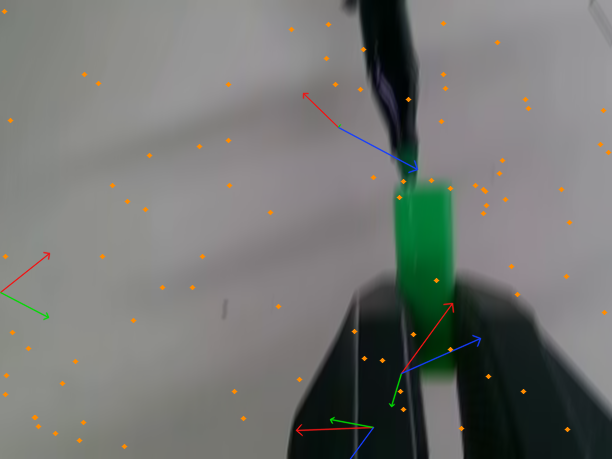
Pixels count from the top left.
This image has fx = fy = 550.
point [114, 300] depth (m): 0.18
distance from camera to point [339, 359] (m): 0.07
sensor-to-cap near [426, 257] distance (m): 0.09
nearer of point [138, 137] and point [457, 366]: point [457, 366]
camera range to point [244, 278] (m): 0.19
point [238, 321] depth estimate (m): 0.18
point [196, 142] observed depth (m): 0.20
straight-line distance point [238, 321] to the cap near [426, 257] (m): 0.10
